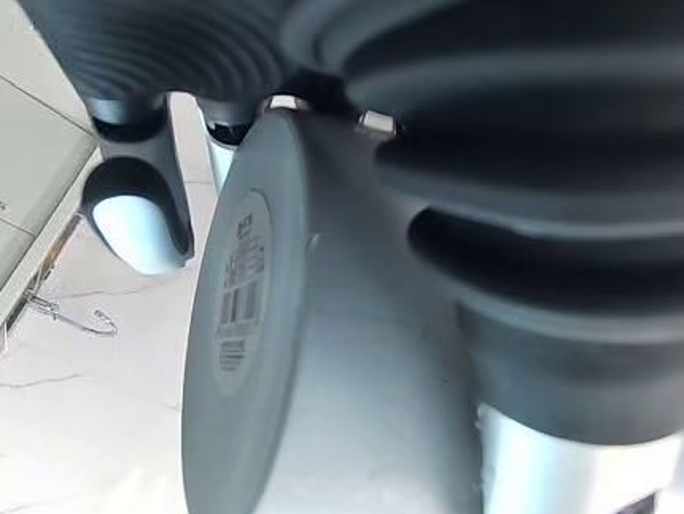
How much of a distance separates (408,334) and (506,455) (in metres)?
0.024

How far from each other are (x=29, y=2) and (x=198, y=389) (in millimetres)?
80

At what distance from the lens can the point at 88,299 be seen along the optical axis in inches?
53.54

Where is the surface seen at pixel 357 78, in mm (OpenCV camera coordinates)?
(2, -24, 66)

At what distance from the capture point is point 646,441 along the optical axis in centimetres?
6.6

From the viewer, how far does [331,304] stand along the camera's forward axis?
0.259ft

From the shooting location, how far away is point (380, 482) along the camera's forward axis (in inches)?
3.01

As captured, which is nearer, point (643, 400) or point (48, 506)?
point (643, 400)

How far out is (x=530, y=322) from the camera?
6.3 cm

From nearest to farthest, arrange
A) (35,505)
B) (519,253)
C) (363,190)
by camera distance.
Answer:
1. (519,253)
2. (363,190)
3. (35,505)

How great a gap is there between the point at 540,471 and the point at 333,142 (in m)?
0.064

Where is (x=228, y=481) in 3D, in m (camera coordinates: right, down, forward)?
(-0.021, 0.041, 0.085)

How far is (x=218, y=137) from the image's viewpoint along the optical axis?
12.1 cm

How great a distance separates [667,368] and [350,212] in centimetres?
5.1

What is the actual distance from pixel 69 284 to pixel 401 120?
4.910 ft

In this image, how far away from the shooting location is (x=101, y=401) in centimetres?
130.8

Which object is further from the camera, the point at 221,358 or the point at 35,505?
the point at 35,505

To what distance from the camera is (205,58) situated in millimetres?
79

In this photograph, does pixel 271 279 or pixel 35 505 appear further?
pixel 35 505

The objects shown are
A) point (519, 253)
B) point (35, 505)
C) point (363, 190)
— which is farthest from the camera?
point (35, 505)

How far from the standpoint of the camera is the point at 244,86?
3.48 inches

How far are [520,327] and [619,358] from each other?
1.2 centimetres

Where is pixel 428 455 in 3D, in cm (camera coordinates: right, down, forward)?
(1.4, 3.3, 7.9)
